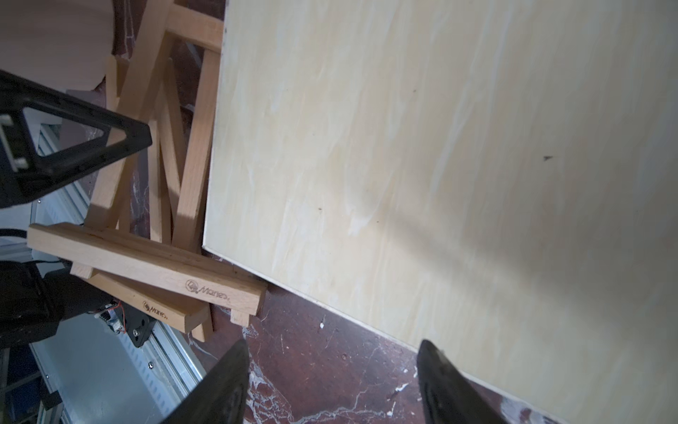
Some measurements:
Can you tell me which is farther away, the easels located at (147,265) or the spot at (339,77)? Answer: The easels located at (147,265)
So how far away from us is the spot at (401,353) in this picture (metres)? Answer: 0.181 metres
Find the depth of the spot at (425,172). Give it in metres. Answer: 0.134 metres
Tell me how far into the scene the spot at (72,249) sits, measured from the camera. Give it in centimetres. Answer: 19.2 centimetres
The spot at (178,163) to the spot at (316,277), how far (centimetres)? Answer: 17.9 centimetres
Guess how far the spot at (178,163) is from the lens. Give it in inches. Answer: 9.3 inches
